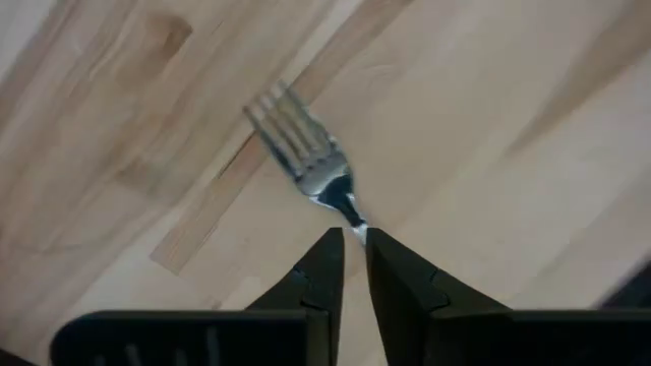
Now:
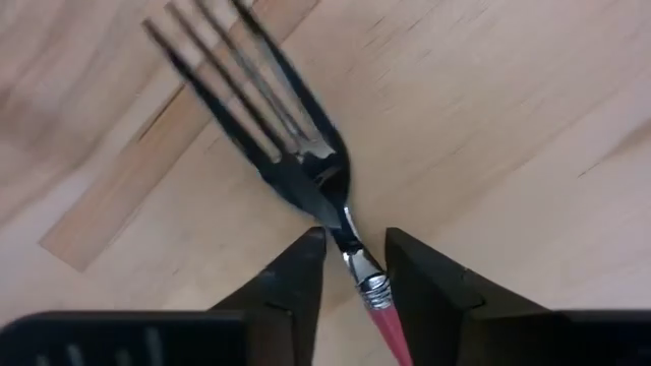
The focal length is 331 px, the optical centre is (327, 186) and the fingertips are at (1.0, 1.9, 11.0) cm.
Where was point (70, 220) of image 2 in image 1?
[171, 238]
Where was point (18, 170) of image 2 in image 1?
[138, 210]
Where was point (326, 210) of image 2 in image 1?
[337, 199]
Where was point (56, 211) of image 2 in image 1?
[162, 234]
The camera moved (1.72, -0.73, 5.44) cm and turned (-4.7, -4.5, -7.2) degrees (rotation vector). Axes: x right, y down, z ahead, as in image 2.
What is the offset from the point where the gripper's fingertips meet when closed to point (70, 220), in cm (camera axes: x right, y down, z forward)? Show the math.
Same point in image 1: (171, 238)
Lens distortion: small
Without the rotation = (171, 238) rotated by (4.7, 4.5, 7.2) degrees = (199, 192)
Shift in x = 199 - 70 = 129 px
Pixels from centre = 199 - 327 = -128 px
Depth = (focal length * move right - pixels from centre * move ahead) / shift = (331 * 1.72 - (-128) * 5.44) / 129 = (569.32 - (-696.32)) / 129 = 1265.64 / 129 = 9.8 cm
Right of the camera = (x - centre x) * depth / focal length = (70 - 327) * 9.8 / 331 = -7.6 cm
Down from the camera = (y - centre y) * depth / focal length = (220 - 186) * 9.8 / 331 = 1.0 cm
Offset = (right, down, depth) - fingertips = (-7.6, 1.0, 9.8) - (1.0, 1.9, 11.0) = (-8.6, -0.9, -1.2) cm
Would closing now pinch that exact spot? no
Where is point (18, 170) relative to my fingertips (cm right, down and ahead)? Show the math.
Same point in image 1: (138, 210)
Lens distortion: small
Without the rotation = (138, 210) rotated by (4.7, 4.5, 7.2) degrees = (171, 161)
Shift in x = 171 - 18 = 153 px
Pixels from centre = 171 - 327 = -156 px
Depth = (focal length * move right - pixels from centre * move ahead) / shift = (331 * 1.72 - (-156) * 5.44) / 153 = (569.32 - (-848.64)) / 153 = 1417.96 / 153 = 9.3 cm
Right of the camera = (x - centre x) * depth / focal length = (18 - 327) * 9.3 / 331 = -8.7 cm
Down from the camera = (y - centre y) * depth / focal length = (170 - 186) * 9.3 / 331 = -0.4 cm
Offset = (right, down, depth) - fingertips = (-8.7, -0.4, 9.3) - (1.0, 1.9, 11.0) = (-9.7, -2.3, -1.7) cm
Would closing now pinch that exact spot? no
